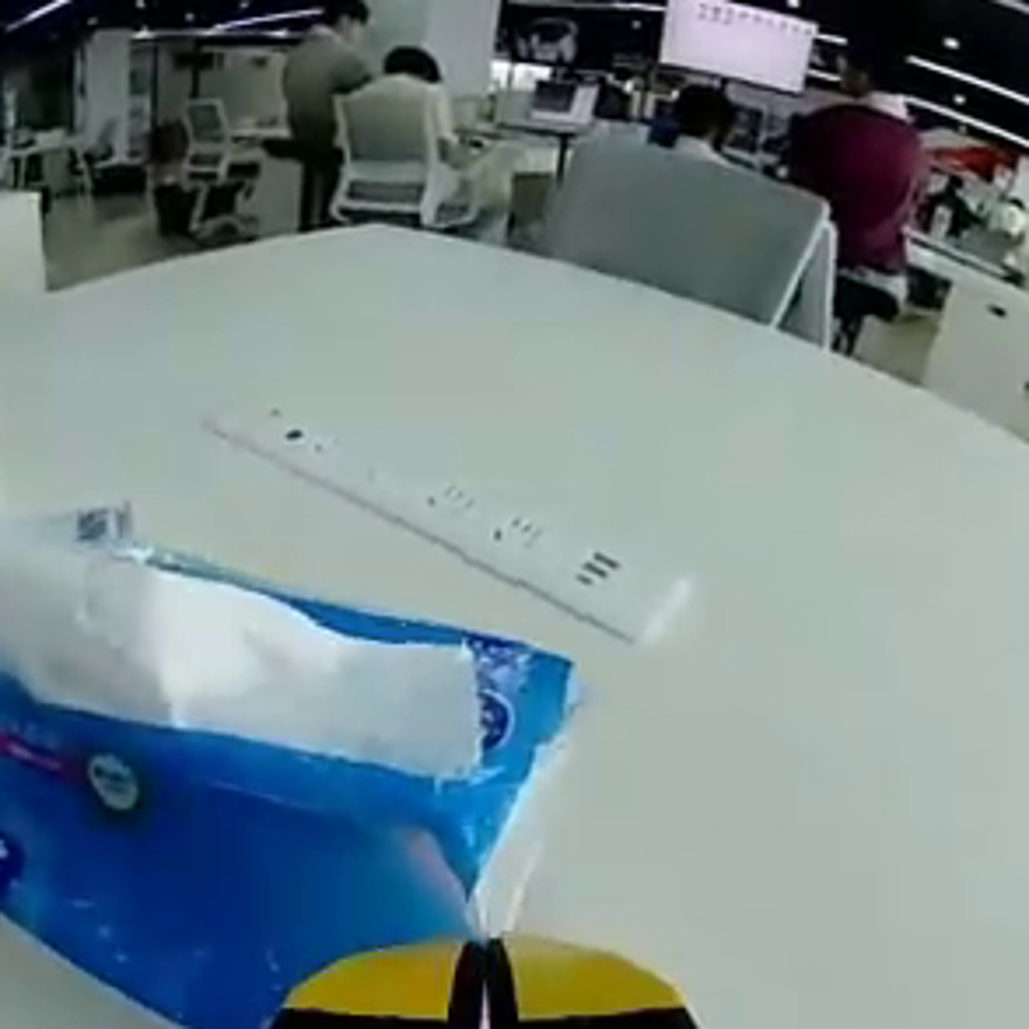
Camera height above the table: 0.197 meters.
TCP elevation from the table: 0.075 meters.
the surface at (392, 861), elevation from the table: 0.085 meters.
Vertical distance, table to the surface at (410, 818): 0.093 meters.
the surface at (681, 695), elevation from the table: 0.000 meters.
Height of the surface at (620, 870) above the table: 0.000 meters.
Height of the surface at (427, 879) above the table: 0.083 meters.
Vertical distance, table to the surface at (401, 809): 0.094 meters.
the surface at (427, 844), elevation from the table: 0.089 meters.
